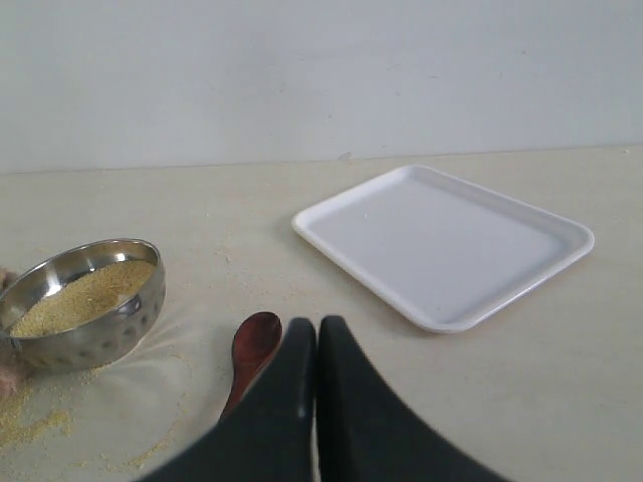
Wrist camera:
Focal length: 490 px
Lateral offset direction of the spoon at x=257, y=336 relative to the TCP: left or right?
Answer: left
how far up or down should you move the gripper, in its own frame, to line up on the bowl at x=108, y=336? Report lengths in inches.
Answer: down: 5.8in
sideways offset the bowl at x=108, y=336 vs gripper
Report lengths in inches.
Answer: left: 6.3in
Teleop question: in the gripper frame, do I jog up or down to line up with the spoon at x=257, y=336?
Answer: down
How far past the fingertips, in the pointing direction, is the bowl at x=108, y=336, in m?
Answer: 0.228m
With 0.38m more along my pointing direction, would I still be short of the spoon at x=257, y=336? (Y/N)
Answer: N
